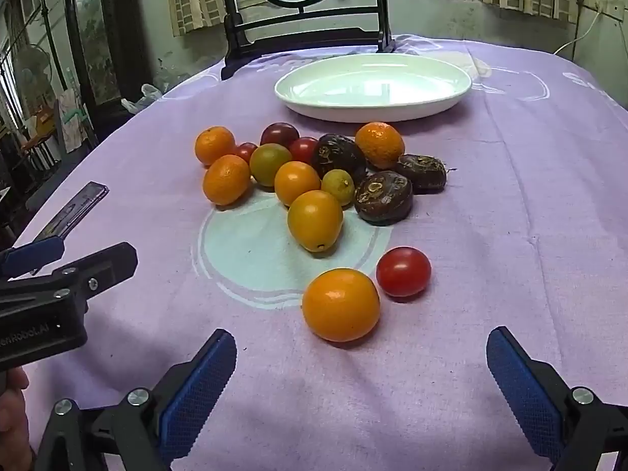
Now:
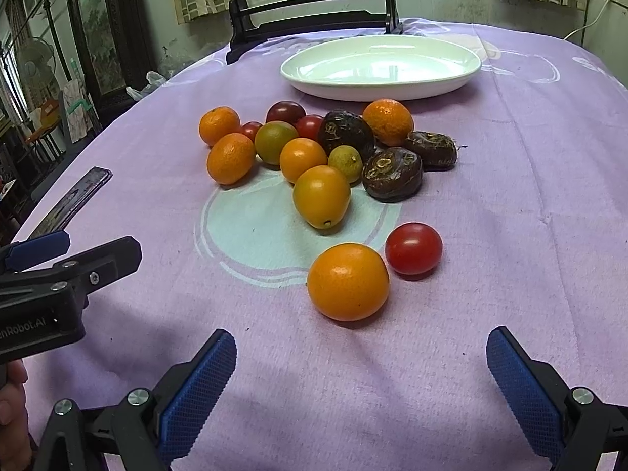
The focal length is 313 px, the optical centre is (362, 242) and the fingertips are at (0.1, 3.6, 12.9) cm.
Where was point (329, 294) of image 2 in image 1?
[322, 315]
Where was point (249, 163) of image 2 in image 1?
[244, 185]
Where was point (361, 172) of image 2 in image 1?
[353, 196]
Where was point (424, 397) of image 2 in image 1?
[414, 413]
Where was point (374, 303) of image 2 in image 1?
[366, 324]
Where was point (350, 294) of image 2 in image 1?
[343, 316]
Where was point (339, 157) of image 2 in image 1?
[332, 181]
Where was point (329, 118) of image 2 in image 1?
[323, 142]
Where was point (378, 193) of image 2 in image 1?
[370, 216]
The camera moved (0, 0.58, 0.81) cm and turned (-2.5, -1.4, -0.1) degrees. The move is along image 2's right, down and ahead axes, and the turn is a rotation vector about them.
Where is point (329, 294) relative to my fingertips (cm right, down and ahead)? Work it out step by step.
In image 1: (322, 315)
Lens distortion: small
Corrected for the turn = (322, 315) rotated by (2.5, 1.4, 0.1) degrees = (330, 300)
Parallax in y = 300 - 294 = 6 px, too small to triangulate
Depth by eye ≈ 14.0 cm
Right of the camera = (x - centre x) · depth / focal length = (329 - 362) · 14.0 / 313 = -1.5 cm
Down from the camera = (y - centre y) · depth / focal length = (294 - 242) · 14.0 / 313 = 2.3 cm
Offset = (right, down, depth) - fingertips = (-1.5, 2.3, 14.0) - (0.1, 3.6, 12.9) = (-1.6, -1.3, 1.1) cm
Would the fingertips close on that exact spot? maybe
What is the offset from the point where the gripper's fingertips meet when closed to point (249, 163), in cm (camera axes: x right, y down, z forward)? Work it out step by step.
In image 1: (244, 185)
Lens distortion: small
Corrected for the turn = (244, 185) rotated by (2.5, 1.4, 0.1) degrees = (252, 171)
Parallax in y = 171 - 163 = 8 px, too small to triangulate
Depth by eye ≈ 23.7 cm
Right of the camera ≈ -9.2 cm
Down from the camera ≈ -6.5 cm
Offset = (right, down, depth) - fingertips = (-9.2, -6.5, 23.7) - (0.1, 3.6, 12.9) = (-9.3, -10.1, 10.8) cm
Would the fingertips close on that exact spot? no
